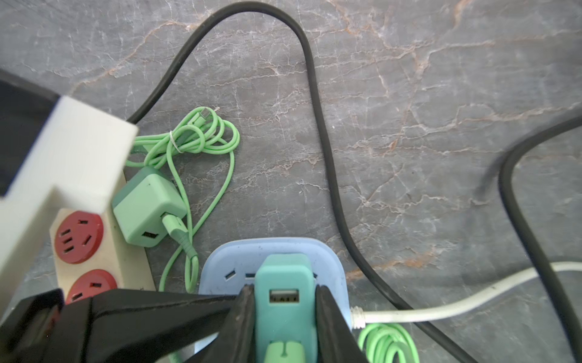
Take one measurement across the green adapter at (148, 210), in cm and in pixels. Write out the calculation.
Actual size ≈ 5.0 cm
Opposite edges: (128, 182), (166, 235)
Size in the image = sqrt((166 - 128)^2 + (235 - 182)^2) = 65 px
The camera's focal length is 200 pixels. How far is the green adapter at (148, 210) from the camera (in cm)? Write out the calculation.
Distance from the camera = focal length * actual size / size in the image = 200 * 5.0 / 65 = 15.4 cm
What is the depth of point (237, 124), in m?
0.195
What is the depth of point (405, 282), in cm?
15.1
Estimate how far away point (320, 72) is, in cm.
20.0
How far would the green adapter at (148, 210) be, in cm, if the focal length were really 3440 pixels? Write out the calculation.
Distance from the camera = focal length * actual size / size in the image = 3440 * 5.0 / 65 = 264.6 cm
